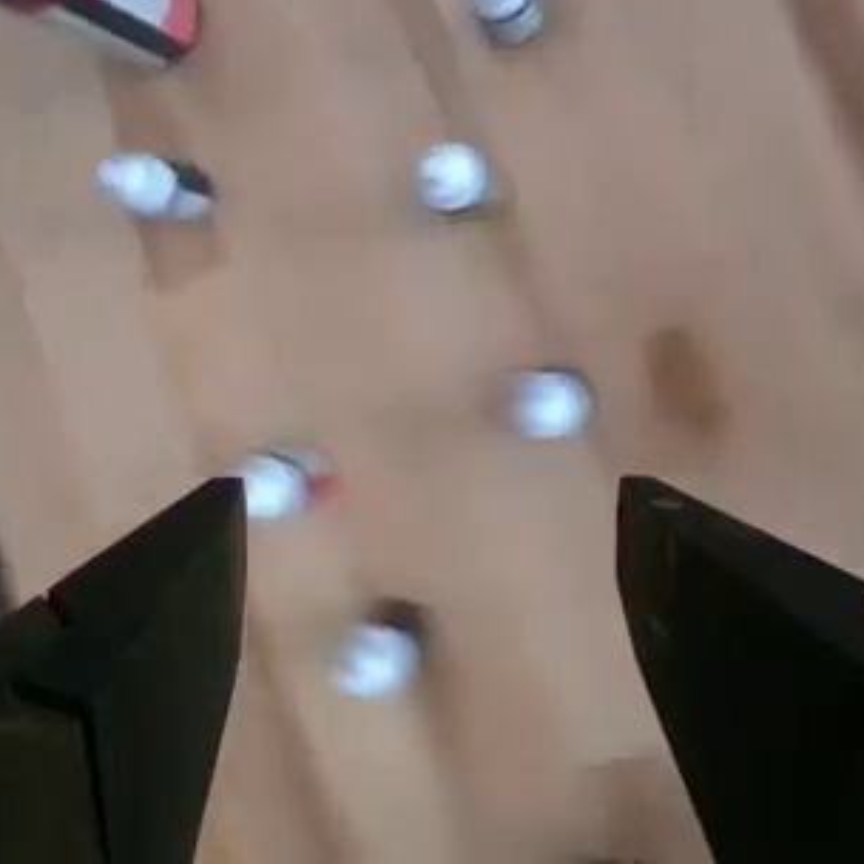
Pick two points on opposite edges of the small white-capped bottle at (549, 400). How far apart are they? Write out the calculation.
Actual span ~ 1.9 cm
Endpoints: (549, 368), (549, 439)
Apparent span = 439 - 368 = 71 px
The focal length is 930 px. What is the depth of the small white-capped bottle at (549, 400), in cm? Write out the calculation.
Depth = focal length * actual span / apparent span = 930 * 1.9 / 71 = 24.9 cm
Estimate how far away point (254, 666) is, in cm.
31.3
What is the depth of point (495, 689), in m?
0.29
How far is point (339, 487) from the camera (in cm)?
30.1
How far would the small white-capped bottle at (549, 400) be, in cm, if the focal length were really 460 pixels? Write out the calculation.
Depth = focal length * actual span / apparent span = 460 * 1.9 / 71 = 12.3 cm
